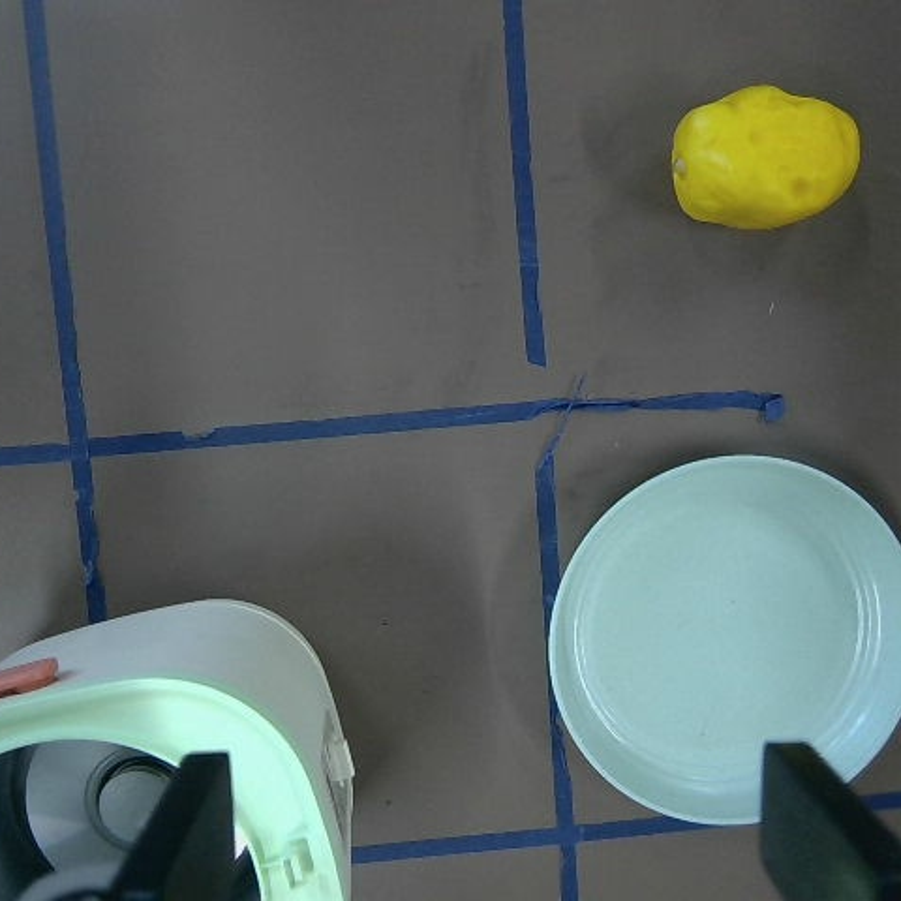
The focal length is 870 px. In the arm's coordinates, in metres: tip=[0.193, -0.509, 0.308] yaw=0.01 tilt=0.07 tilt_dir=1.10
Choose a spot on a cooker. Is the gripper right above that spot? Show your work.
Cooker: pixel (121, 733)
Where the gripper would land: (432, 543)
Offset right in the picture ~ -0.113 m
Offset up in the picture ~ -0.040 m
Picture right, in the arm's axes = (cos(yaw), sin(yaw)) = (cos(0.01), sin(0.01)) = (1.000, 0.010)
Picture up, in the arm's axes = (-sin(yaw), cos(yaw)) = (-0.010, 1.000)
Move = offset right * picture right + offset up * picture up = -0.113 * (1.000, 0.010) + (-0.040) * (-0.010, 1.000) = (-0.113, -0.041) m
New position = tip + move = (0.193, -0.509) + (-0.113, -0.041) = (0.080, -0.550) m
Distance to move = sqrt((-0.113)**2 + (-0.041)**2) = 0.120 m
Lined up (within 0.02 m)? 0.120 >= 0.02, so no
